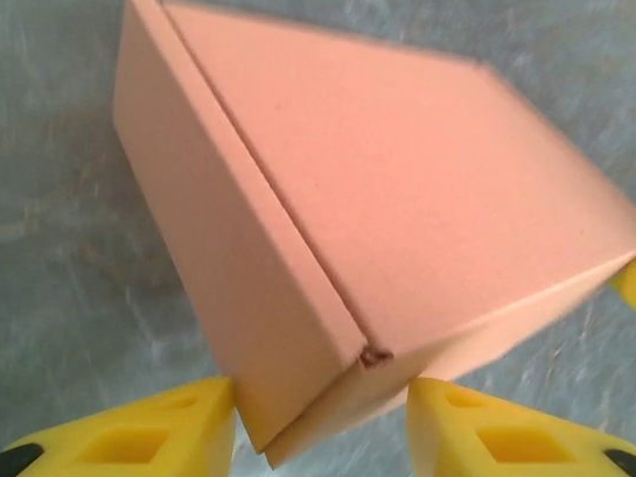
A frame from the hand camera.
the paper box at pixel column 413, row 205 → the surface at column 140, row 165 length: 7.0cm
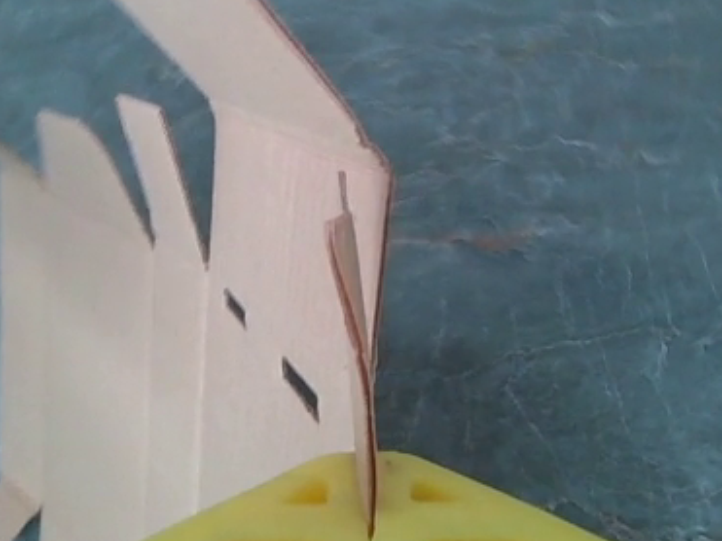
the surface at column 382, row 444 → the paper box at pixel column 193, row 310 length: 10.3cm
